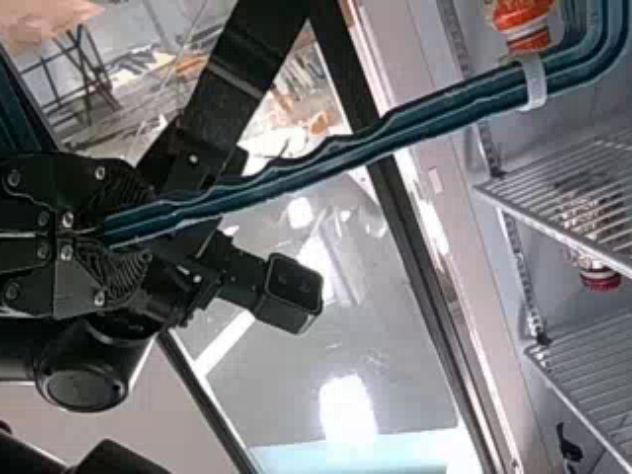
### What depth does the camera see the point at (x=220, y=255) at?
A: 0.892 m
B: 1.530 m
C: 0.521 m
D: 0.304 m
D

### Which is the more distant of the point at (x=553, y=249) and the point at (x=305, y=289)?
A: the point at (x=553, y=249)
B: the point at (x=305, y=289)
A

### From the camera's point of view, is the point at (x=149, y=127) or the point at (x=97, y=386) farther away?
A: the point at (x=97, y=386)
B: the point at (x=149, y=127)
B

### Let me know the depth of the point at (x=496, y=366).
A: 0.701 m
B: 0.354 m
C: 1.391 m
D: 0.178 m
A

### Find the depth of the point at (x=267, y=287).
A: 0.619 m
B: 0.300 m
B

### What's the straight distance from the point at (x=553, y=249) over to the point at (x=267, y=287)?
A: 0.999 m
B: 0.251 m
C: 0.501 m
C

